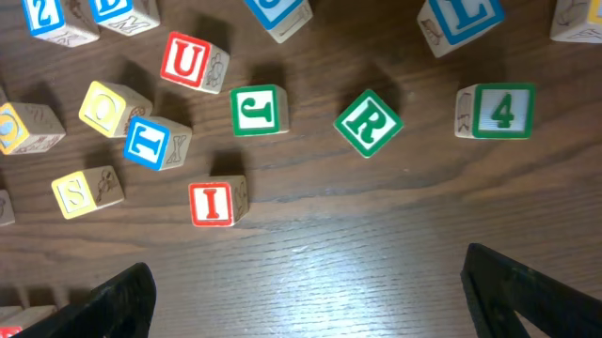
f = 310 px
In standard image coordinates, where y grows downward, which of the block near (195,60) or the wooden cube near (87,191) has the smaller y value?
=> the block
Putting the block near (195,60) and the yellow-topped cube near (32,130) in a lunchbox without changing their sideways order in the image, on which side does the block near (195,60) end up: right or left?
=> right
Starting at the block near (195,60) and applying the offset to the wooden cube near (87,191) twice, on which side of the wooden cube near (87,191) do you land, right or left?
=> left
If a horizontal line swept up the image from its bottom edge, which would it touch first, the wooden cube near (87,191) or the yellow-topped cube near (32,130)?
=> the wooden cube
Say the wooden cube near (87,191) is blown rightward. Does it drift toward the middle or the edge of the image?
=> the middle
Cutting the print down the middle and keeping only the left piece, would you still have most of the yellow-topped cube near (32,130)?
=> yes
